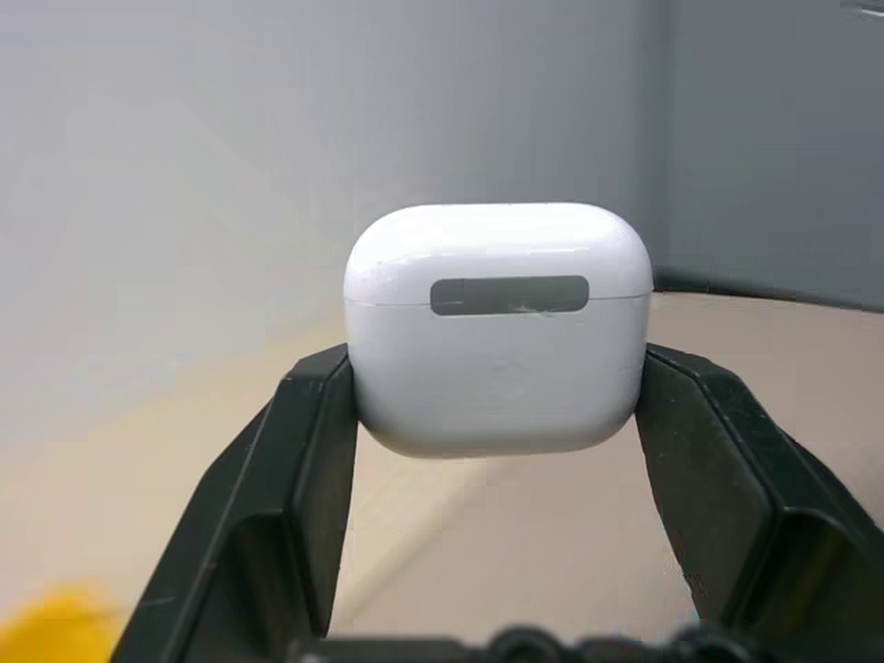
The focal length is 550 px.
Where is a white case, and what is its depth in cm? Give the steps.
Pixel: (497, 328)
Opposite edges: (347, 333), (647, 327)
Size in the image = sqrt((647 - 347)^2 + (333 - 327)^2) = 300 px
Physical size ≈ 4.8 cm
Distance from the camera = focal length * physical size / size in the image = 550 * 4.8 / 300 = 8.8 cm
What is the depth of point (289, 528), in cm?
6.1
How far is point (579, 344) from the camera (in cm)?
8.6
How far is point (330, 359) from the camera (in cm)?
9.0
